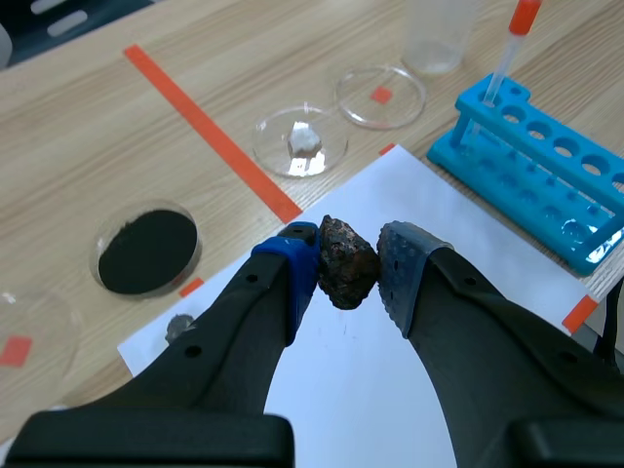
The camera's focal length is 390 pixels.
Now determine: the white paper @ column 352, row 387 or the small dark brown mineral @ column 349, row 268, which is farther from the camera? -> white paper
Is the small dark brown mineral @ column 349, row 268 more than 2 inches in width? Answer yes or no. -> No
